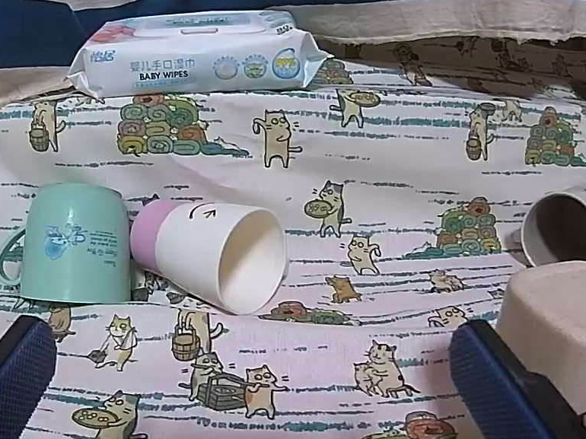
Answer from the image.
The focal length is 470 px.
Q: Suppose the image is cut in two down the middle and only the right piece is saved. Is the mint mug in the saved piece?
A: no
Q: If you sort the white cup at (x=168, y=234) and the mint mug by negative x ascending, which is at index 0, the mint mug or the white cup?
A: the white cup
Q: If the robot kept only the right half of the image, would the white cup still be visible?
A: no
